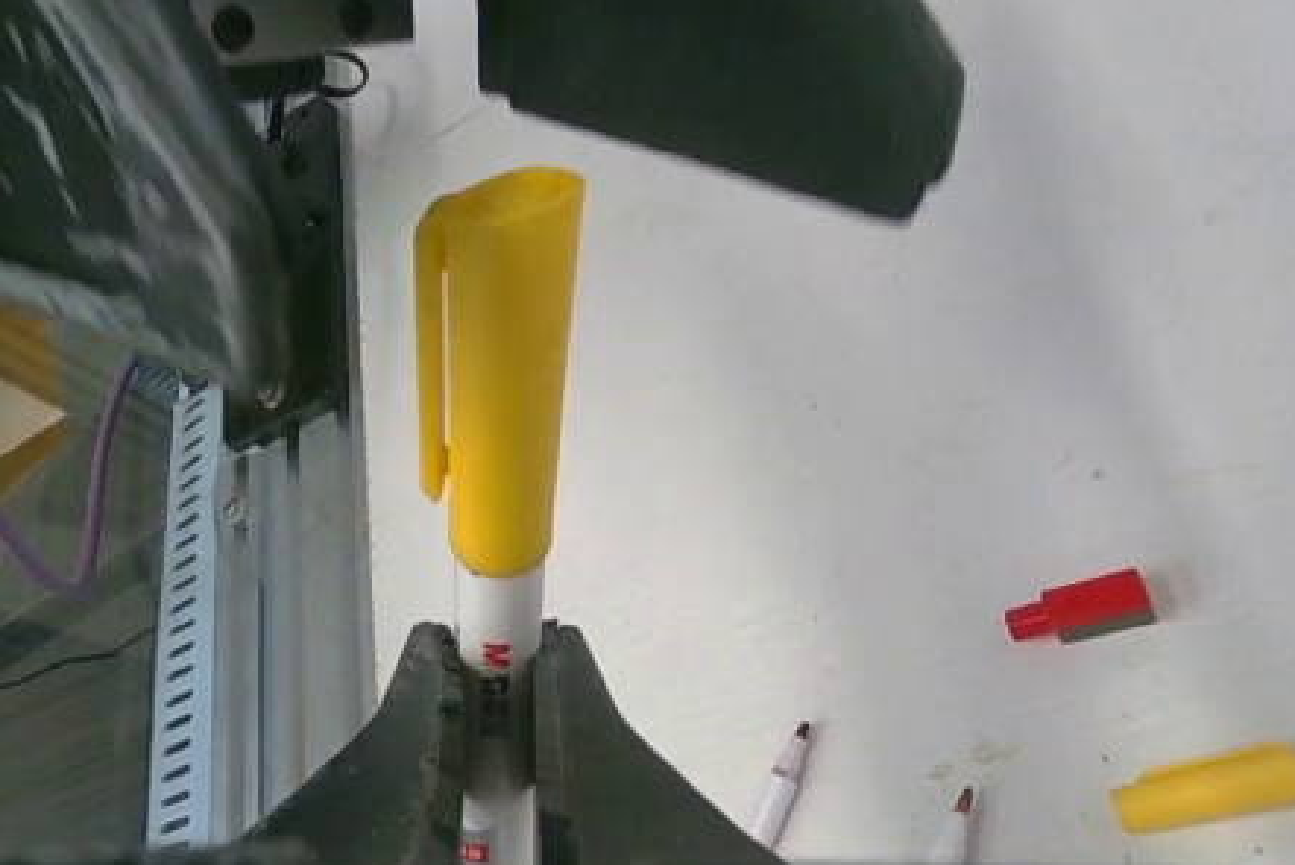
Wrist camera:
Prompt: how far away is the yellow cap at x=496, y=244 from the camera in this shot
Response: 4 in

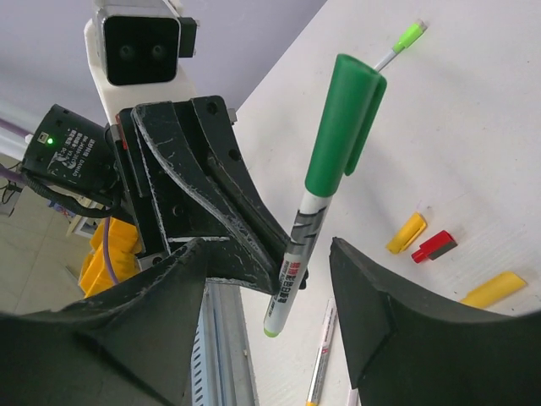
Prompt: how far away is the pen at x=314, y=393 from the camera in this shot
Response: 12 in

